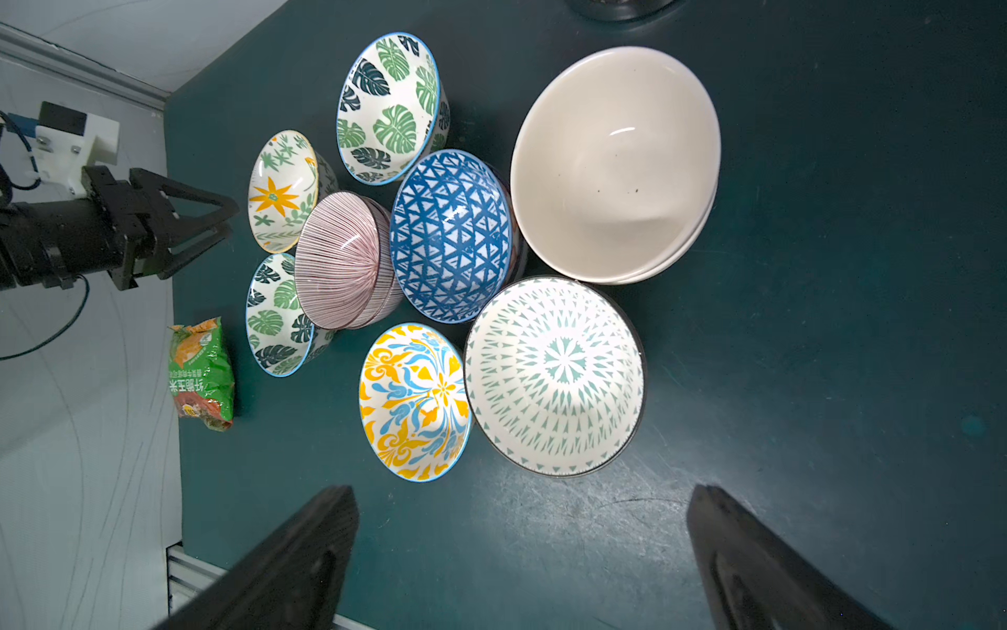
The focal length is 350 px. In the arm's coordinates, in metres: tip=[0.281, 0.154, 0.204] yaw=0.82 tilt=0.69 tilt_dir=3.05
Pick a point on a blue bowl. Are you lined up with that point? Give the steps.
Blue bowl: at (452, 228)
Going straight down, the gripper lands at: (615, 410)
Error right in the image ≈ -0.142 m
Error up in the image ≈ 0.132 m
Image right, in the arm's axes = (cos(yaw), sin(yaw)) = (cos(0.82), sin(0.82)) = (0.682, 0.731)
Image up, in the arm's axes = (-sin(yaw), cos(yaw)) = (-0.731, 0.682)
Move = error right * image right + error up * image up = -0.142 * (0.682, 0.731) + 0.132 * (-0.731, 0.682) = (-0.193, -0.014) m
Goal = tip + move = (0.281, 0.154) + (-0.193, -0.014) = (0.088, 0.140) m
Distance to move = sqrt((-0.193)^2 + (-0.014)^2) = 0.194 m
Lined up (within 0.02 m)? 0.194 >= 0.02, so no
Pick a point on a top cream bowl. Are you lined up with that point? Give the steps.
Top cream bowl: at (617, 149)
Going straight down, the gripper lands at: (615, 410)
Error right in the image ≈ 0.001 m
Error up in the image ≈ 0.161 m
Image right, in the arm's axes = (cos(yaw), sin(yaw)) = (cos(0.82), sin(0.82)) = (0.682, 0.731)
Image up, in the arm's axes = (-sin(yaw), cos(yaw)) = (-0.731, 0.682)
Move = error right * image right + error up * image up = 0.001 * (0.682, 0.731) + 0.161 * (-0.731, 0.682) = (-0.117, 0.111) m
Goal = tip + move = (0.281, 0.154) + (-0.117, 0.111) = (0.164, 0.265) m
Distance to move = sqrt((-0.117)^2 + 0.111^2) = 0.161 m
Lined up (within 0.02 m)? 0.161 >= 0.02, so no
